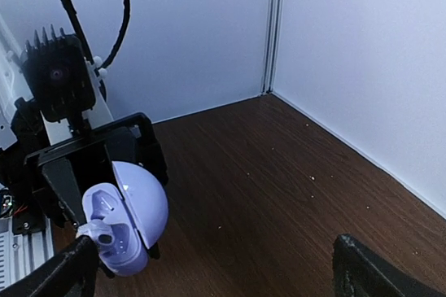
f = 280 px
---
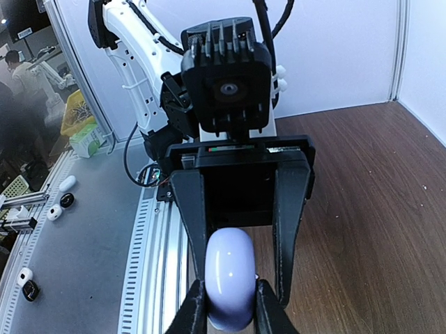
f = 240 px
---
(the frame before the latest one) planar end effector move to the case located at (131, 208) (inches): left: 1.4, up: 0.1
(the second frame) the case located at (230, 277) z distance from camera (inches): 3.2
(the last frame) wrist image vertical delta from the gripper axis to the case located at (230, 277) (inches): up: 0.7
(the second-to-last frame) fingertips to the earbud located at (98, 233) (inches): 2.0
